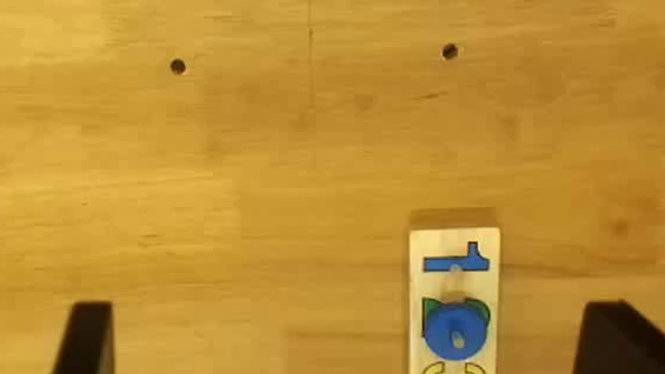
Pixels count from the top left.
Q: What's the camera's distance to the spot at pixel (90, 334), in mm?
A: about 137 mm
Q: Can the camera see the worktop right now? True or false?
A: true
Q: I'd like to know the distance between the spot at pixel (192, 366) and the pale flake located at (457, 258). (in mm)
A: not in the image
